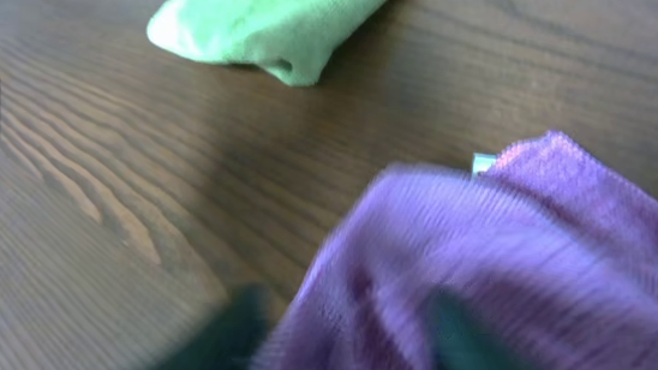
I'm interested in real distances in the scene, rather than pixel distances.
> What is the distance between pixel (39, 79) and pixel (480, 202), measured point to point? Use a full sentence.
Pixel (39, 79) and pixel (480, 202) sit about 39.7 centimeters from each other.
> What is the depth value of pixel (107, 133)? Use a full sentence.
Pixel (107, 133) is at a depth of 28.9 centimeters.
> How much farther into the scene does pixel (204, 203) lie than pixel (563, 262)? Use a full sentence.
From the viewpoint, pixel (204, 203) is farther than pixel (563, 262) by approximately 11.0 centimeters.
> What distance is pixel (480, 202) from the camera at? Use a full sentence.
In camera coordinates, pixel (480, 202) has a depth of 13.9 centimeters.
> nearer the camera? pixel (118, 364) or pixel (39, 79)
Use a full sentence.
Of pixel (118, 364) and pixel (39, 79), the camera is closer to pixel (118, 364).
